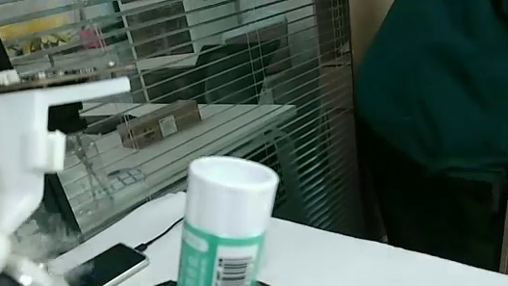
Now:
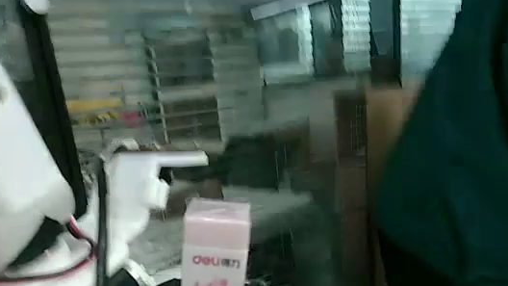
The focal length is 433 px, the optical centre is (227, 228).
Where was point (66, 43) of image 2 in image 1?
out of view
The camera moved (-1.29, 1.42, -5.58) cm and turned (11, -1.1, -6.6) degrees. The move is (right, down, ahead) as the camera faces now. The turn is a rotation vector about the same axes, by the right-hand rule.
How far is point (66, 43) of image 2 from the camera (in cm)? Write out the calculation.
Match in image 1: out of view, so can't triangulate
Depth by eye ≈ 70.1 cm
